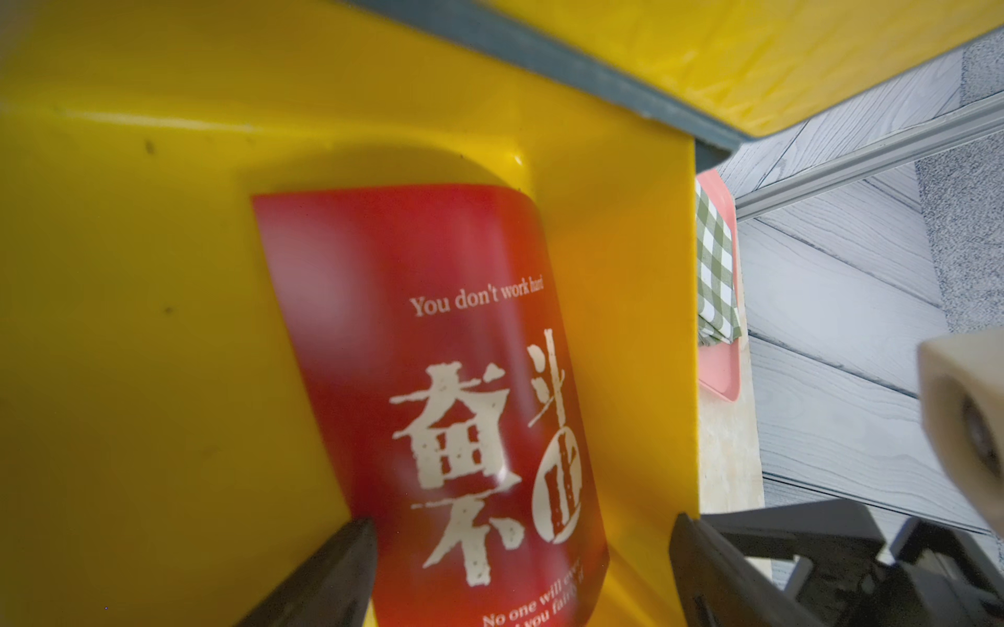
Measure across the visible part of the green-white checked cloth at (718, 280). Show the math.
Actual size ≈ 16.5 cm
Edge pixels: (717, 210), (719, 342)
Apparent size = √((719 - 717)² + (342 - 210)²) = 132 px
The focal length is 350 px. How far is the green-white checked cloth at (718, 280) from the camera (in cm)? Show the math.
Distance from the camera = focal length × actual size / apparent size = 350 × 16.5 / 132 = 43.8 cm
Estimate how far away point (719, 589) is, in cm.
7.0
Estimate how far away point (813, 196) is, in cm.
54.9
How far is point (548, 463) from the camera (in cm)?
9.9
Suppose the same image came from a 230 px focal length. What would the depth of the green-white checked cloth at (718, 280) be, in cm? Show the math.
Distance from the camera = focal length × actual size / apparent size = 230 × 16.5 / 132 = 28.8 cm
